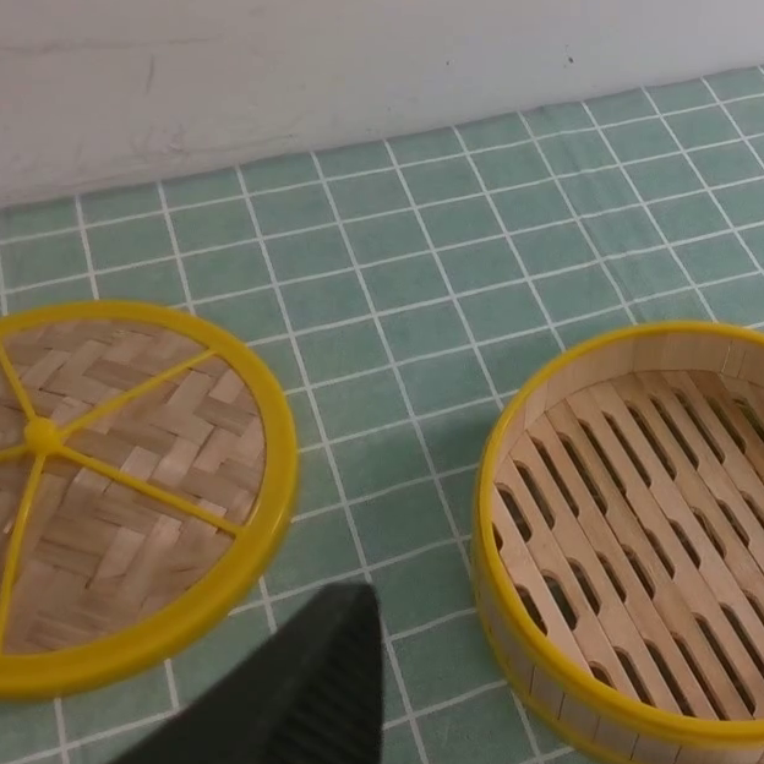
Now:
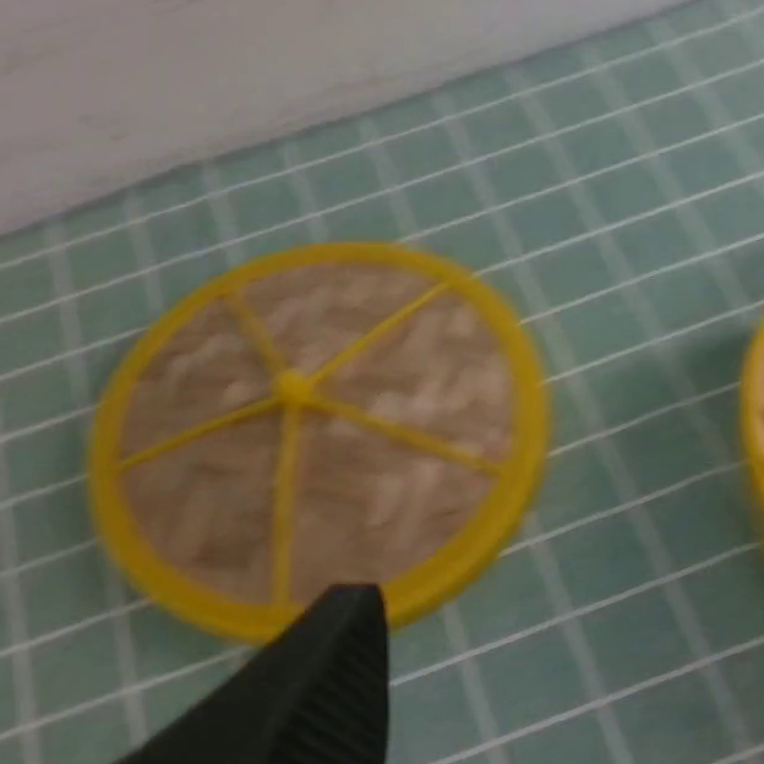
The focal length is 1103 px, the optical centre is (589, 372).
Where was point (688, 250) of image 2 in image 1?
[450, 340]
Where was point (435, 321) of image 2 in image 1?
[198, 383]
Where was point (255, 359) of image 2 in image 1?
[11, 407]
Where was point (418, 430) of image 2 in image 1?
[165, 487]
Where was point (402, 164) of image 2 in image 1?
[189, 236]
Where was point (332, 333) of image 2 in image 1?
[93, 386]
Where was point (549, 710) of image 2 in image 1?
hidden
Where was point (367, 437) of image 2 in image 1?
[115, 487]
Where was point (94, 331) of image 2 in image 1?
out of view
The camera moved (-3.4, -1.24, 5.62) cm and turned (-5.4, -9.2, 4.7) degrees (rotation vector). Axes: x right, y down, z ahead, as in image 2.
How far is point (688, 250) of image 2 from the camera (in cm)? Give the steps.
Same point in image 1: (450, 340)
Lens distortion: small
Without the rotation = (450, 340) rotated by (5.4, 9.2, -4.7) degrees = (621, 240)
Disparity in x = 621 - 688 = -67 px
Pixels from centre = 621 - 589 = 32 px
Depth = (focal length * move right - pixels from centre * move ahead) / disparity = (1103 * (-3.4) - 32 * 5.62) / (-67) = (-3750.2 - 179.84) / (-67) = -3930.04 / (-67) = 58.7 cm
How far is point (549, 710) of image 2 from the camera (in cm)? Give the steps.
Same point in image 1: hidden, so can't triangulate
Depth by eye: about 46.0 cm
